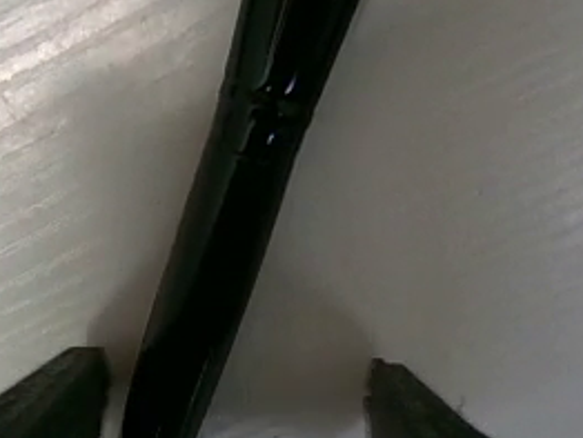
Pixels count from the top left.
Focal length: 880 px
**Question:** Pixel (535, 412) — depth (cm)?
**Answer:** 16 cm.

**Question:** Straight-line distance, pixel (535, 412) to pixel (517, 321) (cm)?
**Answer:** 2 cm.

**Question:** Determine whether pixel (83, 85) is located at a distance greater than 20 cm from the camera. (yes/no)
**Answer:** No.

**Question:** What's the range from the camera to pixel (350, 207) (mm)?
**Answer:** 146 mm.

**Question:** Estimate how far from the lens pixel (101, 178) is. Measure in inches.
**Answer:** 6 in.

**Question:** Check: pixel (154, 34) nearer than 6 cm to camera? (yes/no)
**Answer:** No.

